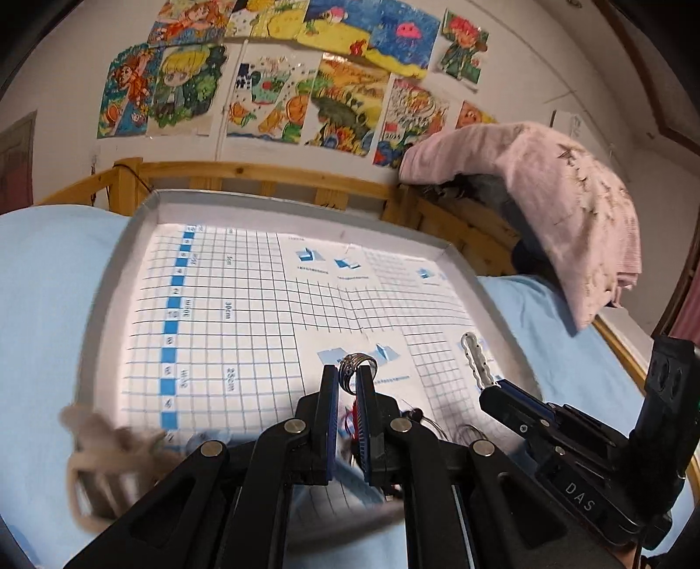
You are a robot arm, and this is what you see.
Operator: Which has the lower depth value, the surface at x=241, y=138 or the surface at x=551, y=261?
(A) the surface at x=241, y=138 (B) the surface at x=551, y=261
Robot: B
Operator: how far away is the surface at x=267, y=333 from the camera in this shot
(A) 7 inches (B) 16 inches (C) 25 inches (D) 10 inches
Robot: A
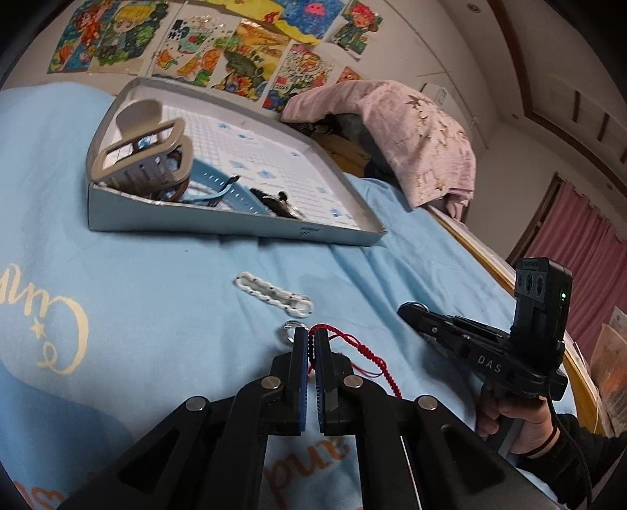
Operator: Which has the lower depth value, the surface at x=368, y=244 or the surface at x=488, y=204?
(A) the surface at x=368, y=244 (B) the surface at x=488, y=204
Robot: A
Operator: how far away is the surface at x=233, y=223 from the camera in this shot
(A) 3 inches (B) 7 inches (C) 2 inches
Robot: B
